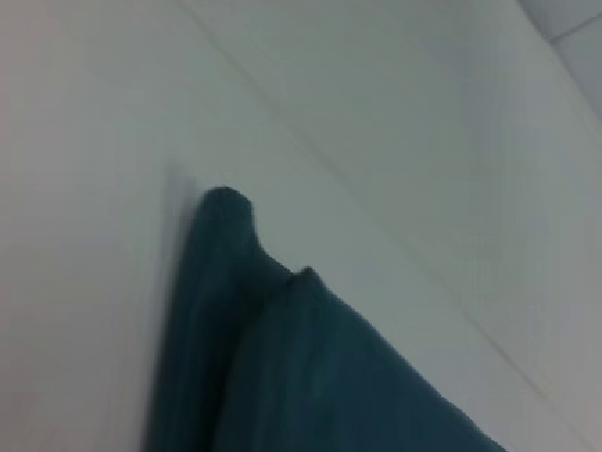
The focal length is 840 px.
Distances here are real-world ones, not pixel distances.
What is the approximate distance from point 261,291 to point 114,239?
2.39 inches

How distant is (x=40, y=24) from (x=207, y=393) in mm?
114

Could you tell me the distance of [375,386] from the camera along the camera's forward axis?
11.65 inches

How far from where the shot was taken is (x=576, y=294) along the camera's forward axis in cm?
59.4

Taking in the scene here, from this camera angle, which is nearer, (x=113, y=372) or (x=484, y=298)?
(x=113, y=372)

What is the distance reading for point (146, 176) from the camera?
249 mm

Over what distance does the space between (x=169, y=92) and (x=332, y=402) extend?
0.373ft

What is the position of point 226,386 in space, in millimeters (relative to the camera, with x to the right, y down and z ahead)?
(-21, 45, 238)

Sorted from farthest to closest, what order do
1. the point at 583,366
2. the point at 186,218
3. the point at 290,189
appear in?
1. the point at 583,366
2. the point at 290,189
3. the point at 186,218

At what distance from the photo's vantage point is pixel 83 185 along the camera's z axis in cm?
22.5

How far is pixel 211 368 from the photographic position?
0.236 meters

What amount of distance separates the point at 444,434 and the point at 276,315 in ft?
0.327

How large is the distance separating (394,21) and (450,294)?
0.640 feet

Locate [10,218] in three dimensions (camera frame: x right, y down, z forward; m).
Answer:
(-0.069, -0.002, 0.198)

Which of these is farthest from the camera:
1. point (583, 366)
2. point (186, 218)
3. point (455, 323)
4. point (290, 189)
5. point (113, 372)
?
point (583, 366)

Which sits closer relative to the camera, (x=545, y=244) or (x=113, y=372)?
(x=113, y=372)

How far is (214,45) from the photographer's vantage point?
0.317 metres

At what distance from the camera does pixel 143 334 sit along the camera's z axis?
22.0 cm

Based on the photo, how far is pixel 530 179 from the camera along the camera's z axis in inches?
24.64

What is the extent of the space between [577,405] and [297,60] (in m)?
0.264

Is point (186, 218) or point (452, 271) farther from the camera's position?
point (452, 271)

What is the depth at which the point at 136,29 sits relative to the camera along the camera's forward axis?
0.277m

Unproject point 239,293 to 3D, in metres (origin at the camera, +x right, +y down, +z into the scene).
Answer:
(-0.019, 0.021, 0.260)
